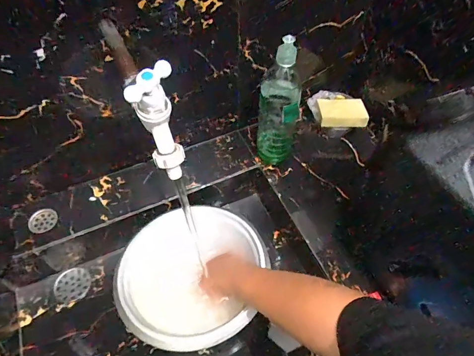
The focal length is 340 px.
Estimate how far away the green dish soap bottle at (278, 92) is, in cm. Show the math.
Opposite edges: (284, 36), (275, 165)
Real size: about 24.4 cm
Size in the image = sqrt((284 - 275)^2 + (165 - 36)^2) = 129 px
Depth = focal length * real size / size in the image = 340 * 24.4 / 129 = 64.3 cm
